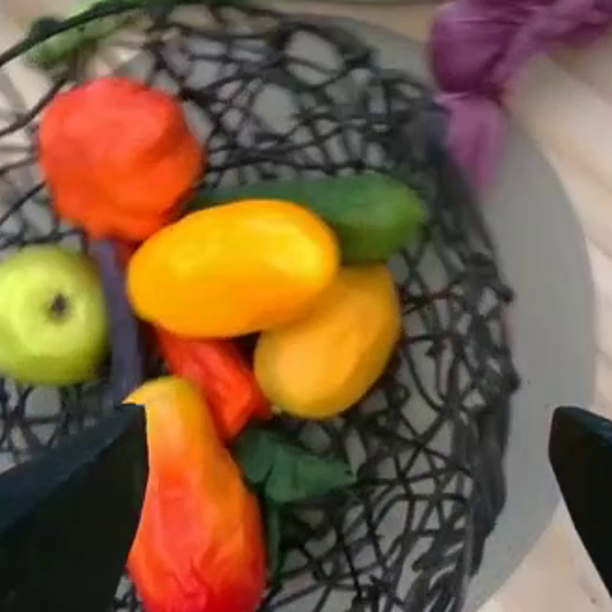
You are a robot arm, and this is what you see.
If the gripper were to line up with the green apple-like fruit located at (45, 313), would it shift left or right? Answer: Left
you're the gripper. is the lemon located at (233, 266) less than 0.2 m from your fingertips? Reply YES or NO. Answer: YES
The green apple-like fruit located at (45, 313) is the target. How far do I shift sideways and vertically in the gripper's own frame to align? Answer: 135 mm left; 40 mm down
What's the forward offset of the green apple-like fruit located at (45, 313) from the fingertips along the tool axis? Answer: 179 mm
